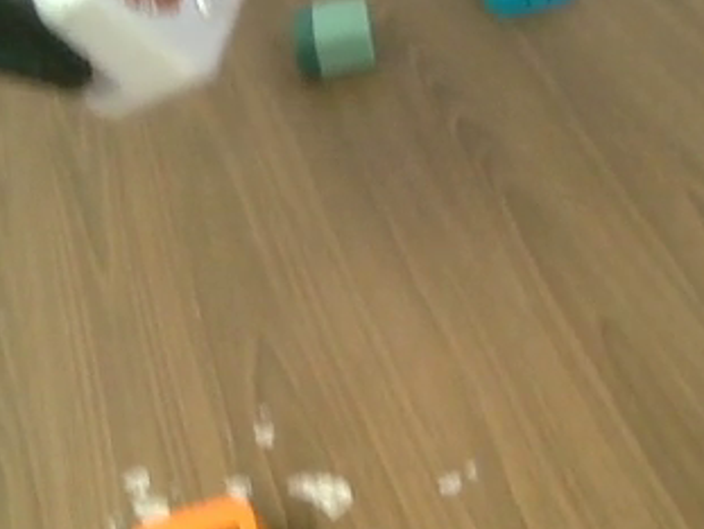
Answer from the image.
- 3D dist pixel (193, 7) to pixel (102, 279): 20.2 centimetres
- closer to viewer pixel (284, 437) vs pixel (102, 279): pixel (284, 437)
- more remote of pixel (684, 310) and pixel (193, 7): pixel (684, 310)
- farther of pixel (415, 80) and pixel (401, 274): pixel (415, 80)
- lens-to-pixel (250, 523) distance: 31.7 centimetres
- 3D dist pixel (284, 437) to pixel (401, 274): 9.9 centimetres
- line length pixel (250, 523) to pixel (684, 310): 20.6 centimetres
